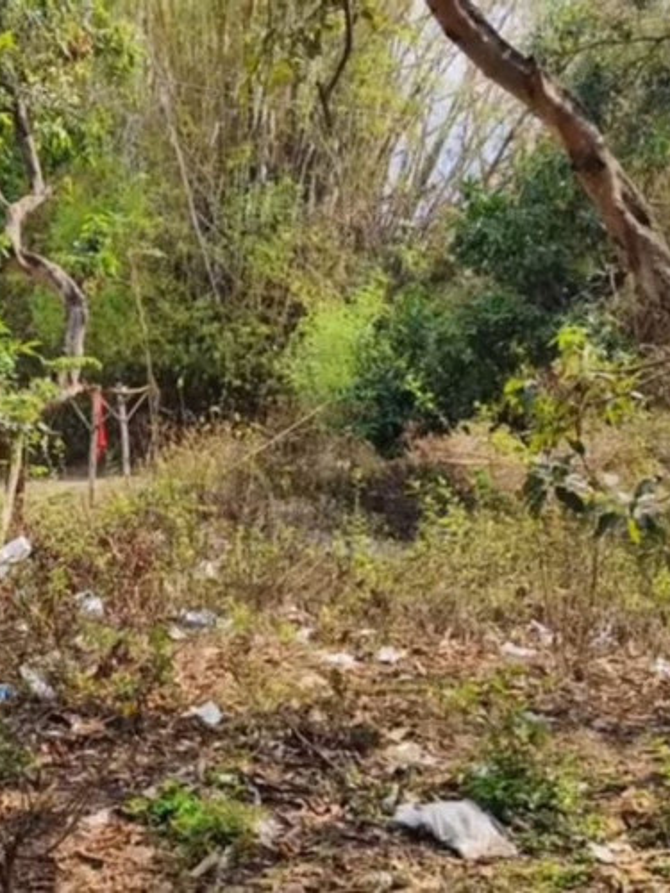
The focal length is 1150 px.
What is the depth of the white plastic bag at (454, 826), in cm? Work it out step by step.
Edge pixels: (406, 803), (511, 857)
True span ≈ 33.1 cm
Span in pixels = √((511 − 406)² + (857 − 803)²) = 118 px
Distance = focal length × true span / span in pixels = 1150 × 33.1 / 118 = 322.6 cm
